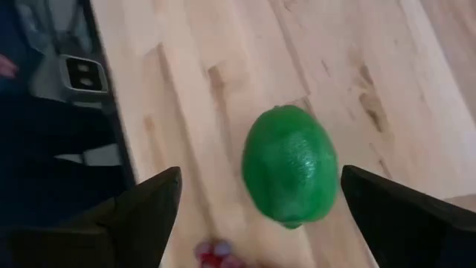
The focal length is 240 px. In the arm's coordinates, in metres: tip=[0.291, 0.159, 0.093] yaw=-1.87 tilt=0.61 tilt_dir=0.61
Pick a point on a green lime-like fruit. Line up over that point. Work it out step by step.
Green lime-like fruit: at (289, 167)
Spot straight below the gripper: (293, 164)
Error right in the picture: about -0.003 m
Error up in the picture: about -0.002 m
Picture right, in the arm's axes = (cos(yaw), sin(yaw)) = (cos(-1.87), sin(-1.87)) = (-0.295, -0.956)
Picture up, in the arm's axes = (-sin(yaw), cos(yaw)) = (0.956, -0.295)
Move = error right * picture right + error up * picture up = -0.003 * (-0.295, -0.956) + (-0.002) * (0.956, -0.295) = (-0.001, 0.003) m
Target = tip + move = (0.291, 0.159) + (-0.001, 0.003) = (0.290, 0.162) m
Length of the move = sqrt((-0.001)^2 + 0.003^2) = 0.003 m
Lined up before the move (within 0.02 m)? 0.003 < 0.02, so yes
